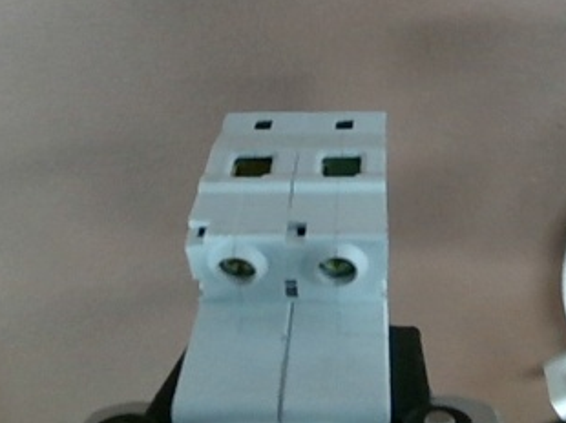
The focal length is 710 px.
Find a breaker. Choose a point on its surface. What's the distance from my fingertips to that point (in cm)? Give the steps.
Where the fingertips would meet: at (302, 365), depth ≈ 16.4 cm
Breaker: at (282, 398), depth ≈ 12.1 cm
Forward = object depth − fingertip depth = 12.1 − 16.4 = -4.3 cm
Right of the fingertips ≈ -0.1 cm
Down from the fingertips ≈ -1.0 cm
Distance = √(forward² + right² + down²) = √((-4.3)² + (-0.1)² + (-1.0)²) = 4.4 cm
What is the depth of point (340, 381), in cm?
12.4
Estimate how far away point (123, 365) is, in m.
0.273
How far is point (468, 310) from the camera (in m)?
0.246
